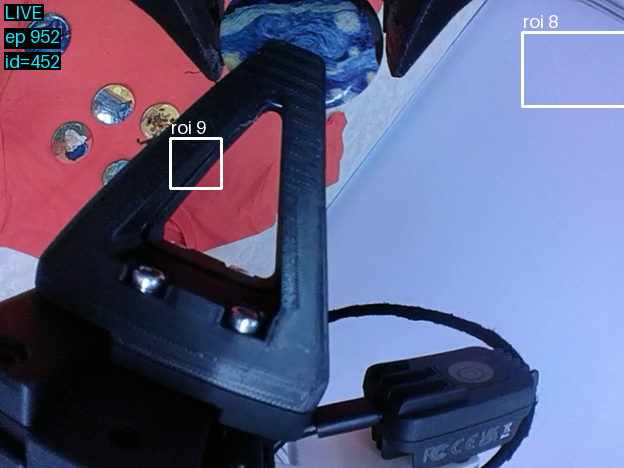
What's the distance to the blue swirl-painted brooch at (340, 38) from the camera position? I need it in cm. 8.0
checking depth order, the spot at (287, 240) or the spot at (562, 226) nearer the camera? spot at (287, 240)
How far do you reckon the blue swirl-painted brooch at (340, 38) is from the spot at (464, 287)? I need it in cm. 55.2
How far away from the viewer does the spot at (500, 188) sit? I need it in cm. 53.3
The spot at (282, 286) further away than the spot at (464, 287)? no
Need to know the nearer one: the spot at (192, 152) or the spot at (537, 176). spot at (192, 152)
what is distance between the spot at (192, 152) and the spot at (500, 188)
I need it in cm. 58.9
